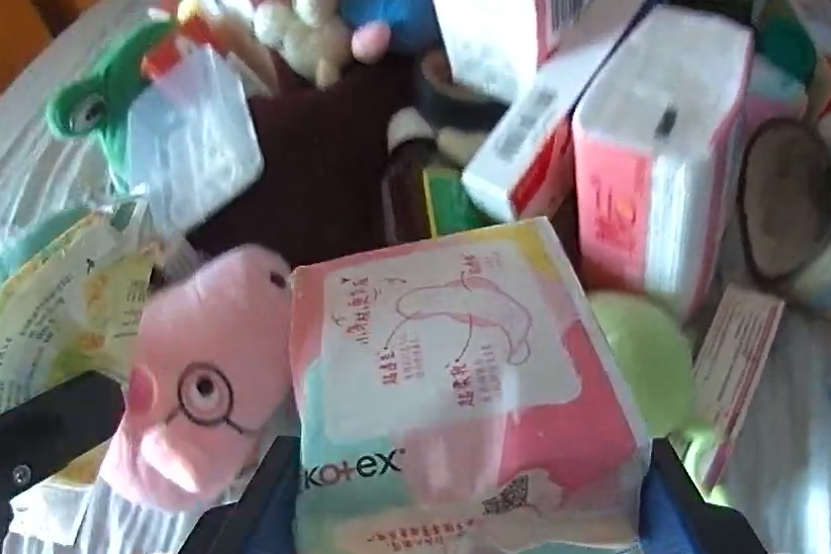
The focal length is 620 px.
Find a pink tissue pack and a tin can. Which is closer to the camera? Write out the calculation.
Pink tissue pack: at (471, 427), depth ≈ 11.2 cm
Tin can: at (819, 226), depth ≈ 22.9 cm
Depths: 11.2 < 22.9
Answer: pink tissue pack
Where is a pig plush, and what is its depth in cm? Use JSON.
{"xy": [207, 381], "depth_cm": 21.4}
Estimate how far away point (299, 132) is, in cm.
25.8
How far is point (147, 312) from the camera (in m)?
0.220
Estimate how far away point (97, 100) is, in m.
0.259
